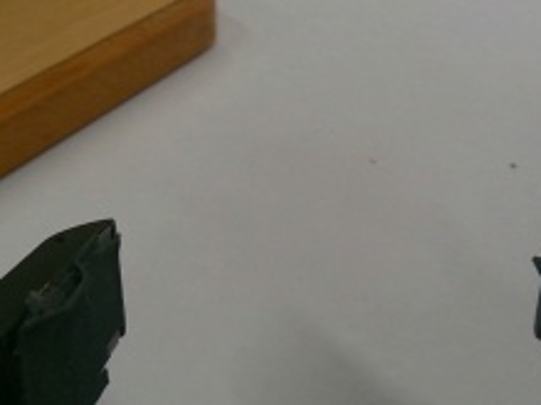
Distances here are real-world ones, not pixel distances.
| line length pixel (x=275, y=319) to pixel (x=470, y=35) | 6.3 inches |
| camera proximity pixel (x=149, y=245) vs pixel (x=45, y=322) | Pixel (x=45, y=322) |
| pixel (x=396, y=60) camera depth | 8.6 inches |
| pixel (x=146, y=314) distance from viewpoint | 5.8 inches |
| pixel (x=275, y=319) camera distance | 5.8 inches |
